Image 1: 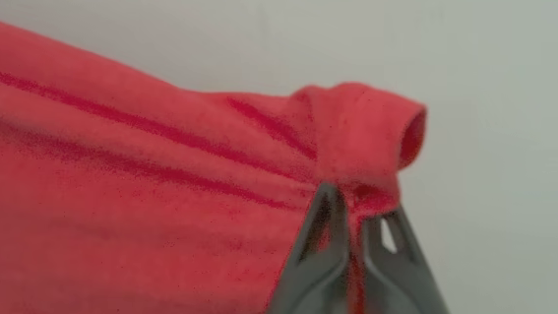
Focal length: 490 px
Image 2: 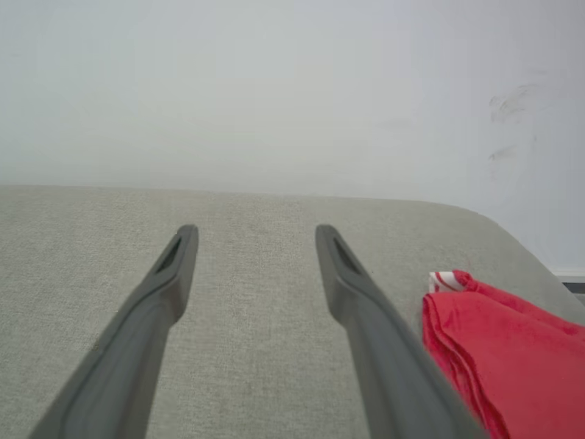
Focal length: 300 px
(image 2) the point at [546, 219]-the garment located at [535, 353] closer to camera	The garment located at [535, 353]
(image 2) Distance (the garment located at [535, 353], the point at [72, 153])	71.9 cm
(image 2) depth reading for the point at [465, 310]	23.8 cm
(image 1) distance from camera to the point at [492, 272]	26.6 cm
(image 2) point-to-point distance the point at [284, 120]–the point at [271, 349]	41.1 cm
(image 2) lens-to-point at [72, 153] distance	53.7 cm
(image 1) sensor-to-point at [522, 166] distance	23.0 cm
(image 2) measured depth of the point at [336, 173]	59.4 cm
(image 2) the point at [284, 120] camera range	53.1 cm
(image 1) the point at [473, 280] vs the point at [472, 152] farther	The point at [473, 280]
